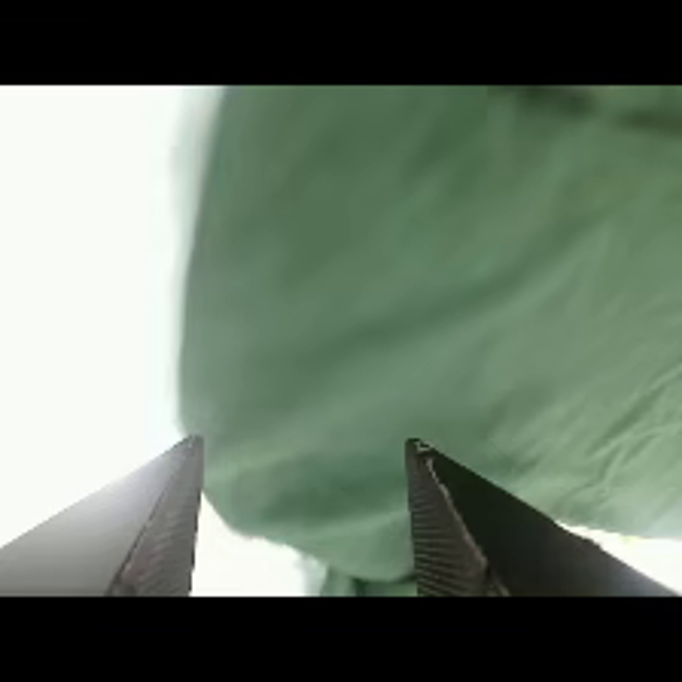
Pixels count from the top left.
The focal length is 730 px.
How far away does the point at (123, 181) sit from the point where this was shot? Approximately 18.5 cm.
From the camera, how far is the point at (71, 126)? Approximately 17.2 cm.
I'm checking: the point at (89, 281) further than 40 cm from the camera? No.
Camera-to-point at (156, 229) range? Approximately 19.7 cm.
camera to the point at (25, 360) distance pls Approximately 19.9 cm.
Find the depth of the point at (59, 330). Approximately 19.9 cm.
Tell me how far into the scene the point at (172, 239) sits, measured from the camera. Approximately 20.1 cm.
